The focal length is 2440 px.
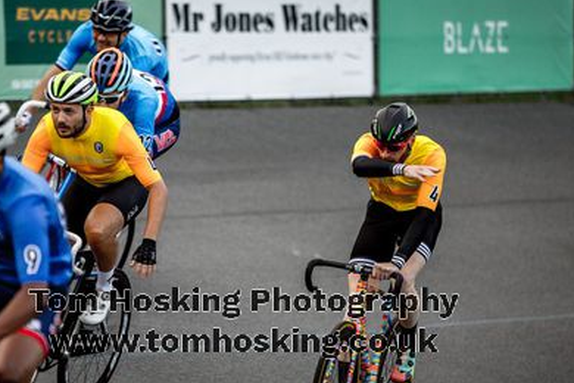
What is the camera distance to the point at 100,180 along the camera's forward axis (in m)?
15.7

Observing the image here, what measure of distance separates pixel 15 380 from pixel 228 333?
9.11 m

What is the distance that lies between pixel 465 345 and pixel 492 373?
1275 mm

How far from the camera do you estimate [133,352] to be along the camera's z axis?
58.4 feet

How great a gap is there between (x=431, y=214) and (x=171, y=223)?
1091cm

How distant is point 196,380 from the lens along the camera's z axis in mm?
16686

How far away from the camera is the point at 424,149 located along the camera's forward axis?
14965 millimetres

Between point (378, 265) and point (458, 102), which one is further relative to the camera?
point (458, 102)

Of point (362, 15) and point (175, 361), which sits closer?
point (175, 361)

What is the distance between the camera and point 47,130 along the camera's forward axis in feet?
48.0

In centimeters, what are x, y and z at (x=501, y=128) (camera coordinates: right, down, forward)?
(319, -93, 3632)

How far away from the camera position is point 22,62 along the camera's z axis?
29539 millimetres

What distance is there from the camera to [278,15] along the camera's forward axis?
3368 centimetres

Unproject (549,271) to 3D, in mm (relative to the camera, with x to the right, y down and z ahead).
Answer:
(2590, 791, 24060)

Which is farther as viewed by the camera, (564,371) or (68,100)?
(564,371)

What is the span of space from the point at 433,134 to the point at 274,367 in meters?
17.4

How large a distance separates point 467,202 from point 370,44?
656 centimetres

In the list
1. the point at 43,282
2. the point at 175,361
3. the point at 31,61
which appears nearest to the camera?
the point at 43,282

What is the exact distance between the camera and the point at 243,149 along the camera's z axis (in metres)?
31.5

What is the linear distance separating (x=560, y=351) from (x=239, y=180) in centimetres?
1014

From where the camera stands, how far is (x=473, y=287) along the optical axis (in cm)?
2257

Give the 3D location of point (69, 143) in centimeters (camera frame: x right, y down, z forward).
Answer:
(-134, -30, 1500)

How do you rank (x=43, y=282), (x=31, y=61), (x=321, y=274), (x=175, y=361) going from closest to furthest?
(x=43, y=282)
(x=175, y=361)
(x=321, y=274)
(x=31, y=61)
